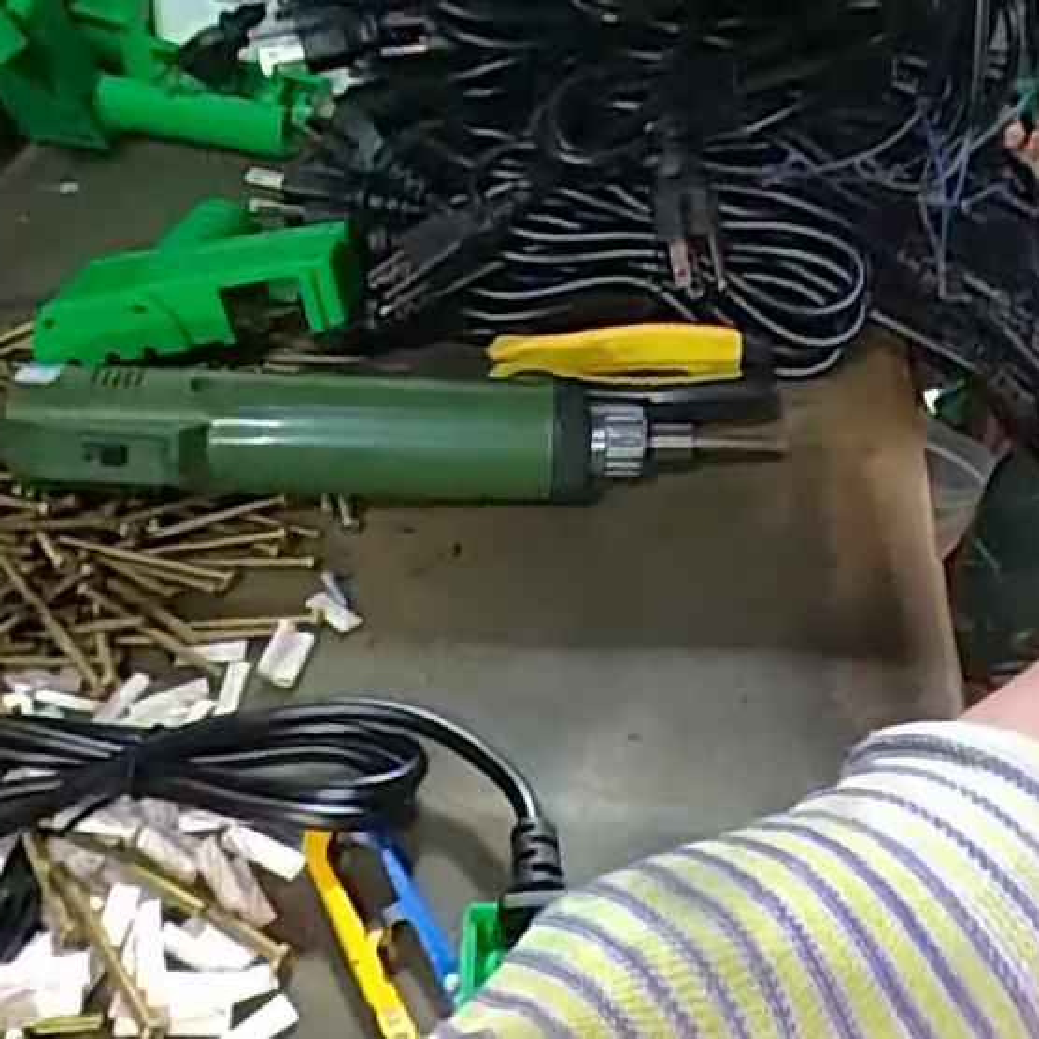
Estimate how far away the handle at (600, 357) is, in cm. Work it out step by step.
Endpoints: (486, 354), (747, 354)
True span ≈ 9.8 cm
Span in the image = 747 - 486 = 261 px
Focal length ≈ 1180 px
Depth = focal length · true span / span in the image = 1180 · 9.8 / 261 = 44.3 cm
